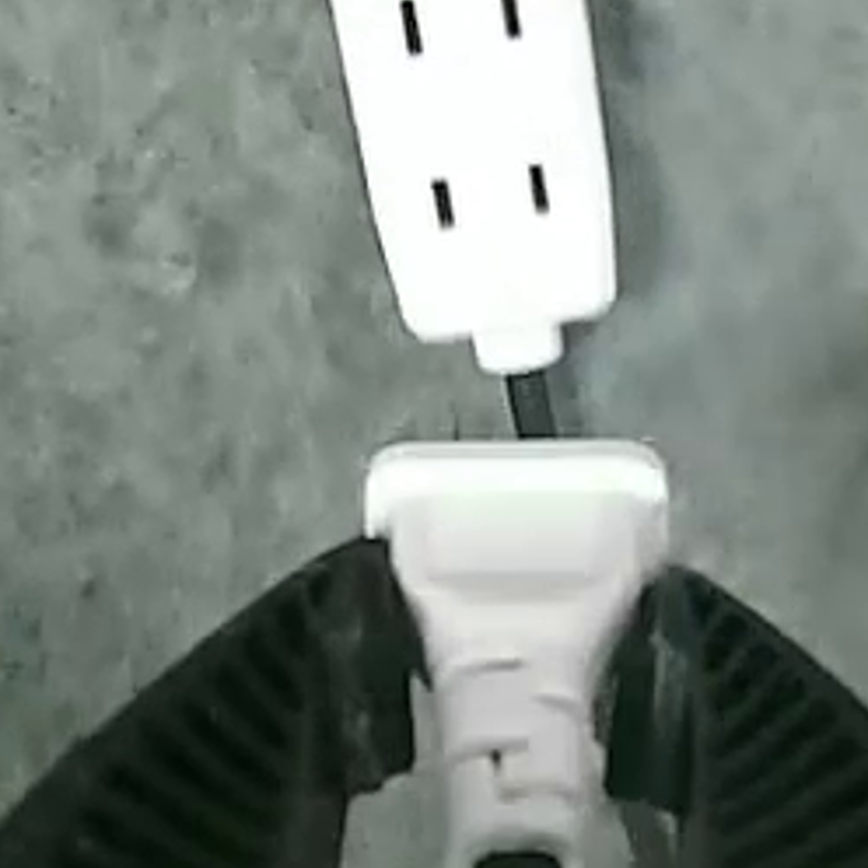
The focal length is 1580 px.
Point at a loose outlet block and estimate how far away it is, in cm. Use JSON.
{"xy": [470, 131], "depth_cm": 19.8}
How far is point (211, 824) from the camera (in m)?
0.098
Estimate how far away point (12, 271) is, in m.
0.221
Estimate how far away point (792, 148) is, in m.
0.222
